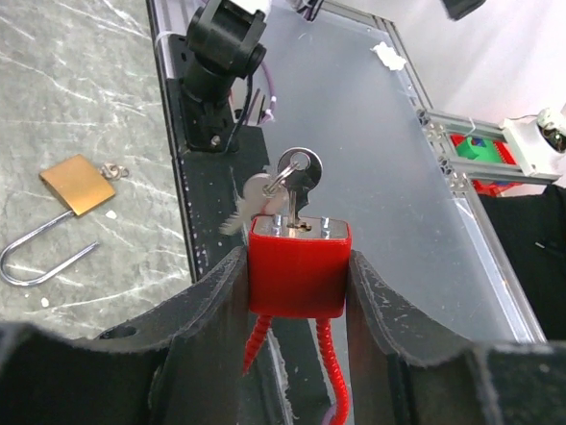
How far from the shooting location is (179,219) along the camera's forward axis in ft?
1.592

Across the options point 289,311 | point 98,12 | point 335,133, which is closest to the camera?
point 289,311

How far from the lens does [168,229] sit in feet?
1.554

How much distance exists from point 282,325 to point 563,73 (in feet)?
5.919

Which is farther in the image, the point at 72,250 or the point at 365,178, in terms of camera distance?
the point at 365,178

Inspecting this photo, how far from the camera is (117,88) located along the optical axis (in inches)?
20.98

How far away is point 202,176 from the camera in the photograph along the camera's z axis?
52.5cm

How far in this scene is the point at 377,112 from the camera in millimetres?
771

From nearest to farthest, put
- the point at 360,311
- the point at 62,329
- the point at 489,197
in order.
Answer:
the point at 360,311 → the point at 62,329 → the point at 489,197

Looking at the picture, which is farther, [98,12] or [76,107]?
[98,12]

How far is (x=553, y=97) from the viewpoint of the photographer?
5.761ft

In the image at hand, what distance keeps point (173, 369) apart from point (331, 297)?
78mm

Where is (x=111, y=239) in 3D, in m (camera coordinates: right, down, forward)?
(-0.173, 0.028, 0.440)

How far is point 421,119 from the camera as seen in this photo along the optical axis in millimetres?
832

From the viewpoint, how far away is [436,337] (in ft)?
0.241

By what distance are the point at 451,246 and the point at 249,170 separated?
36.9cm

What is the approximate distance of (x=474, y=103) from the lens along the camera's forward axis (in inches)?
66.09

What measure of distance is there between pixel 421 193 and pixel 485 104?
1237 millimetres

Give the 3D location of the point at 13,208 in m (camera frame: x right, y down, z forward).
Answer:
(-0.254, -0.004, 0.414)

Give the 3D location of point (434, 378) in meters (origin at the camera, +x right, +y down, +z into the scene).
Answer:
(0.017, 0.018, 0.044)

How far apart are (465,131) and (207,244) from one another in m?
0.661

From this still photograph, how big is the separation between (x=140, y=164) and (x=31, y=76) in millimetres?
154

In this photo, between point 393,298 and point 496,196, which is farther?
point 496,196
